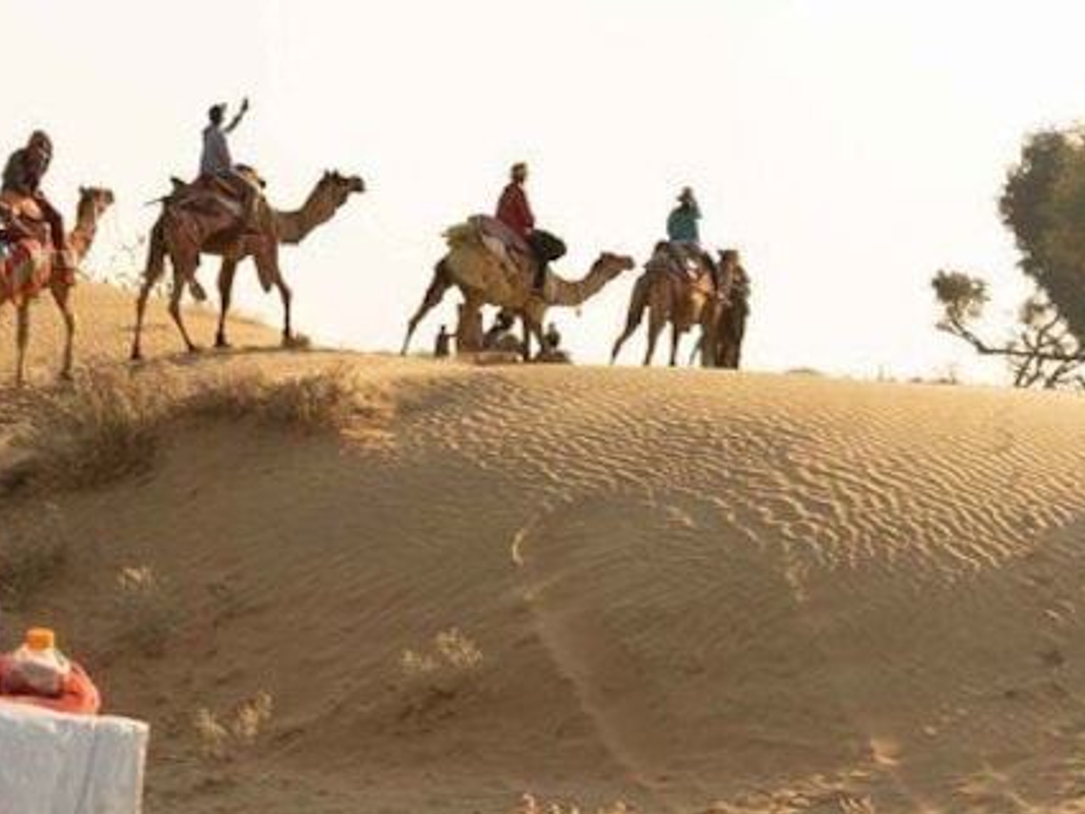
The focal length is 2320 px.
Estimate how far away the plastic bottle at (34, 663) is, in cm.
336.3
